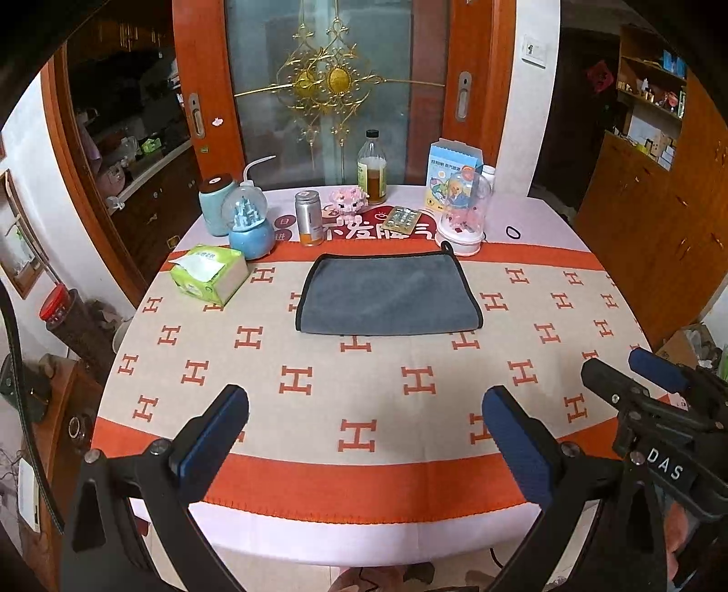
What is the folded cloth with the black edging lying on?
The table with the H-patterned cloth
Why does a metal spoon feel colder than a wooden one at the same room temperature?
Metal conducts heat away from your hand faster than wood does.
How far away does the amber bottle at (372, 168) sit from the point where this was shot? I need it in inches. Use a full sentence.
The amber bottle at (372, 168) lies at roughly 25 inches from the camera.
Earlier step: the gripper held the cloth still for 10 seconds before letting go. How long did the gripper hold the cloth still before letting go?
It held the cloth still for 10 seconds.
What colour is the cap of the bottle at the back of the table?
The cap of the bottle is black.
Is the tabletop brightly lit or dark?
Bright
